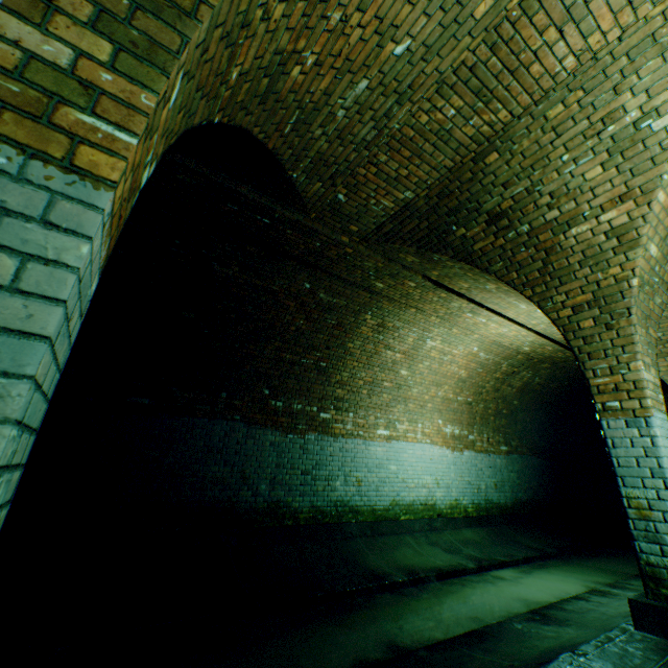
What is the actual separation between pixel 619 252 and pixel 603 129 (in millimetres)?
1205

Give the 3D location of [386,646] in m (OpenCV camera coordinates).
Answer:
(0.54, 3.22, 3.44)

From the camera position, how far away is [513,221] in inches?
156

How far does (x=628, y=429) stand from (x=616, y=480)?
1.74ft

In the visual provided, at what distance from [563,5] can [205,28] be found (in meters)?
2.75

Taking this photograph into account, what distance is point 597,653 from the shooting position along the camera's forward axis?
249 centimetres

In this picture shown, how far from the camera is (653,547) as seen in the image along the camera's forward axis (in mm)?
3041

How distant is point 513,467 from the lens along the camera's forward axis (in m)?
10.3

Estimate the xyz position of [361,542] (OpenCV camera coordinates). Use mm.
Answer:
(521, 3926, 6297)

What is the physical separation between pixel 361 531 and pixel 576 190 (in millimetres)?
6536

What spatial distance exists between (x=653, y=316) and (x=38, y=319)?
5.22m

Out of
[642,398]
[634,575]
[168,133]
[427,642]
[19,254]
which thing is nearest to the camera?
[19,254]

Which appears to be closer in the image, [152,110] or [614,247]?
[152,110]

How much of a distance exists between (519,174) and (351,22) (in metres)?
2.38

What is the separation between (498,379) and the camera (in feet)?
32.1

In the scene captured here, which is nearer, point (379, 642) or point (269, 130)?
point (269, 130)

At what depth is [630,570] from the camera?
6.95 meters

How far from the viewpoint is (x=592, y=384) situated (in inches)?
146

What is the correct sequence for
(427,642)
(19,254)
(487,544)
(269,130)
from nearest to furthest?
(19,254) < (269,130) < (427,642) < (487,544)

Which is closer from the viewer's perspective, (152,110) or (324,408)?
(152,110)

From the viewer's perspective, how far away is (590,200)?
3.45 meters

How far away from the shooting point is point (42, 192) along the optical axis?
2.72 ft

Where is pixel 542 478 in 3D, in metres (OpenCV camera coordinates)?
(6.93, 4.81, 11.11)
